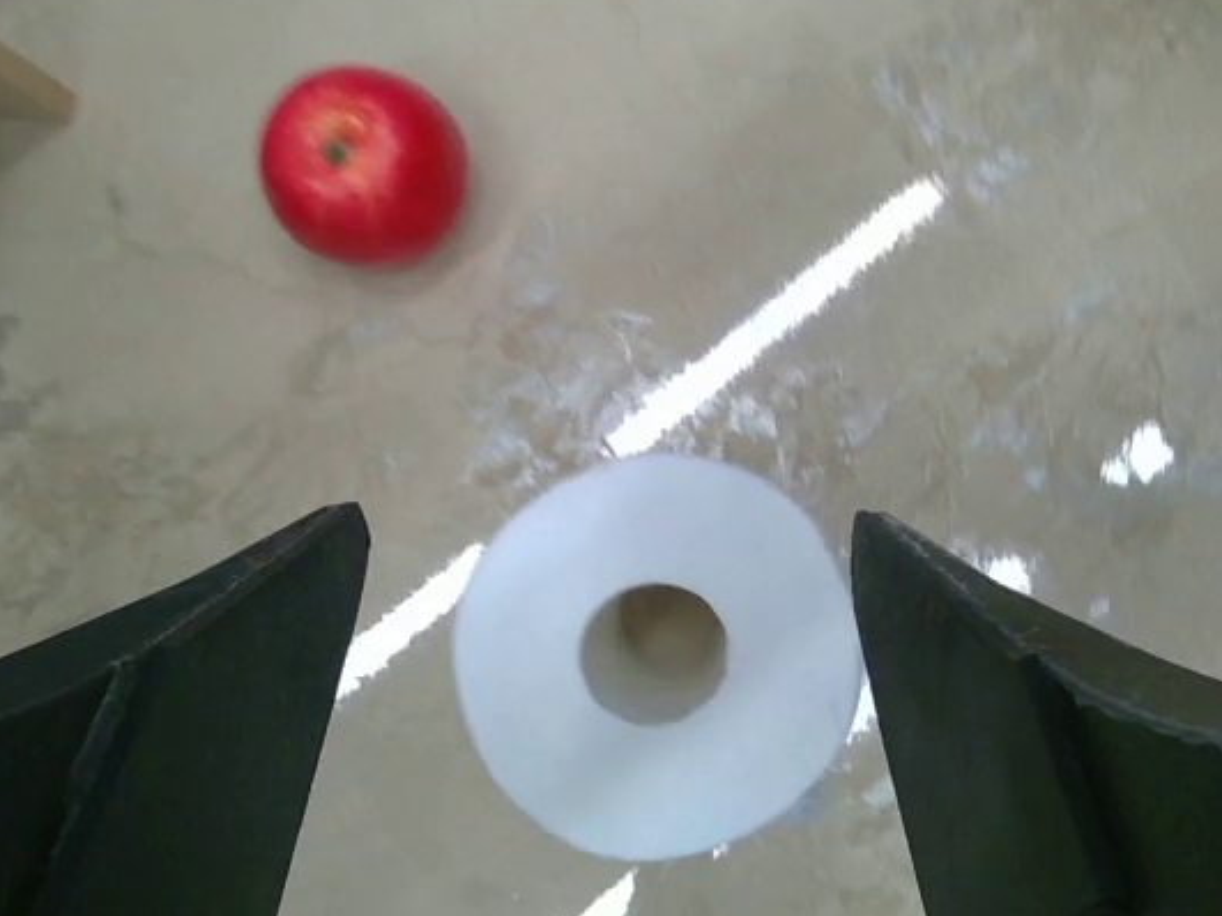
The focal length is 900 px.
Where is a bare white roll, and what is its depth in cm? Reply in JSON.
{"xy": [647, 788], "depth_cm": 23.3}
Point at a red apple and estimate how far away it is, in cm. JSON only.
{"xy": [360, 148], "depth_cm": 31.6}
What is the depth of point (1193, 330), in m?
0.36
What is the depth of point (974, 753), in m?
0.09
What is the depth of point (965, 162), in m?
0.37
